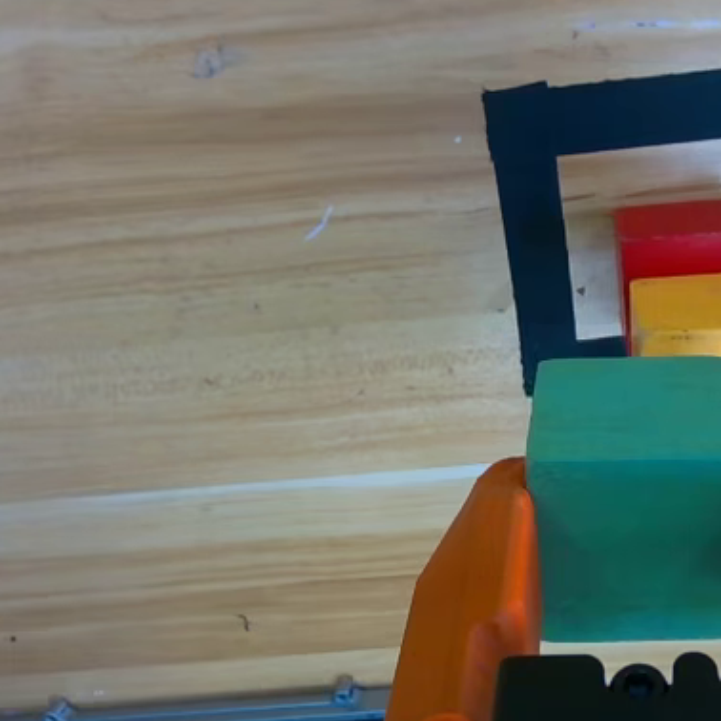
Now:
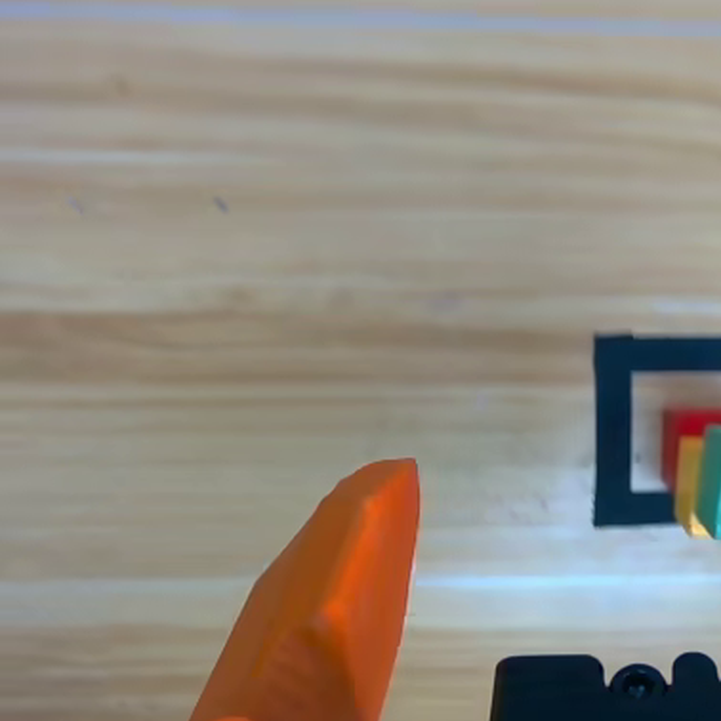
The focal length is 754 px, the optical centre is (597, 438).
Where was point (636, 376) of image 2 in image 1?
[563, 163]
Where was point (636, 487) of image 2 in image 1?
[583, 334]
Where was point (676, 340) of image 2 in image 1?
[625, 87]
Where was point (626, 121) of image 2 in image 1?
out of view
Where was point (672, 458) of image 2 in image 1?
[627, 301]
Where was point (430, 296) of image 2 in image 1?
[186, 50]
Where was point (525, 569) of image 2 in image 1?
[439, 458]
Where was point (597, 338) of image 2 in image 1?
[488, 95]
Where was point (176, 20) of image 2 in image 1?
out of view
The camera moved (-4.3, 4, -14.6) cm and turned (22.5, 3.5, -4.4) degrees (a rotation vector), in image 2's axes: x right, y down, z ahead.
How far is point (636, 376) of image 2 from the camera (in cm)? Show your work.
Match in image 1: (563, 163)
Lens distortion: small
Without the rotation = (563, 163) rotated by (-22.5, -3.5, 4.4) degrees = (529, 466)
Shift in x = 529 - 636 = -107 px
Pixels from centre = 529 - 597 = -68 px
Depth = (focal length * move right - pixels from centre * move ahead) / shift = (754 * (-4.3) - (-68) * (-14.6)) / (-107) = (-3242.2 - 992.8) / (-107) = -4235 / (-107) = 39.6 cm
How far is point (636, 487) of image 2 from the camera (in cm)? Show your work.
Match in image 1: (583, 334)
Lens distortion: small
Without the rotation = (583, 334) rotated by (-22.5, -3.5, 4.4) degrees = (532, 632)
Shift in y = 632 - 487 = 145 px
Pixels from centre = 632 - 438 = 194 px
Depth = (focal length * move down - pixels from centre * move ahead) / shift = (754 * 4 - 194 * (-14.6)) / 145 = (3016 - (-2832.4)) / 145 = 5848.4 / 145 = 40.3 cm
